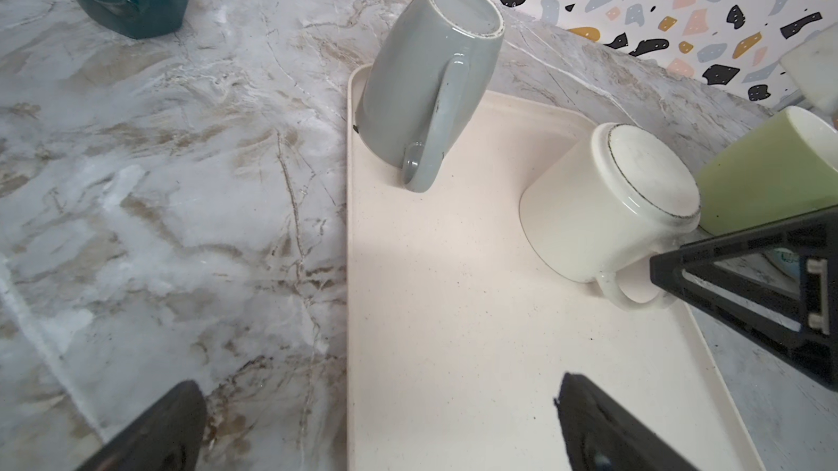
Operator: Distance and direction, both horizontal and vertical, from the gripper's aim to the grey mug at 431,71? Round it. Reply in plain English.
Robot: 0.03 meters to the right and 0.05 meters up to line up with the grey mug at 431,71.
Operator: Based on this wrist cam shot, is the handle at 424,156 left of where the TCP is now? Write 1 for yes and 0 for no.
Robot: 0
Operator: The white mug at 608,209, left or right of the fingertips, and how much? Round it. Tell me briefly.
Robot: Looks like 0.13 meters to the right.
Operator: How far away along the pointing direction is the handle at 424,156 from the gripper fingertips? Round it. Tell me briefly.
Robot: Roughly 0.14 meters.
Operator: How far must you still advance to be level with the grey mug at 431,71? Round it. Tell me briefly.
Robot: Approx. 0.15 meters.
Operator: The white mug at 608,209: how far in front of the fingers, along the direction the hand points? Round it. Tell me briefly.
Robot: Roughly 0.12 meters ahead of the tips.
